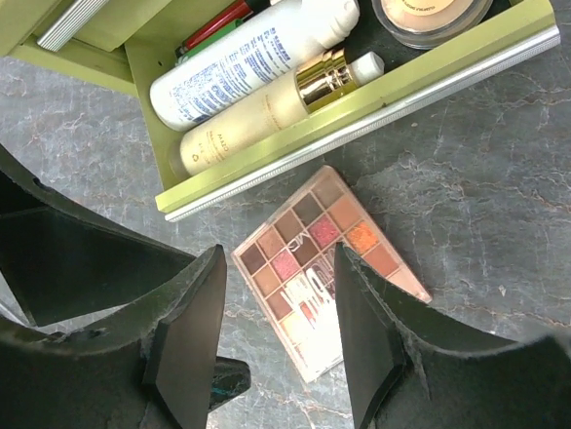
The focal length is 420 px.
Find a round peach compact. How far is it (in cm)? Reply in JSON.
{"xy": [429, 4], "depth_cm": 22.0}
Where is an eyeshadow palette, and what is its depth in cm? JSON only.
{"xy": [283, 257], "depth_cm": 30.4}
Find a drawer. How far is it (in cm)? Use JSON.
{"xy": [116, 55], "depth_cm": 30.6}
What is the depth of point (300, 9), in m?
0.24
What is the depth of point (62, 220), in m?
0.16
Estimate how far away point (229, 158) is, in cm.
25.3
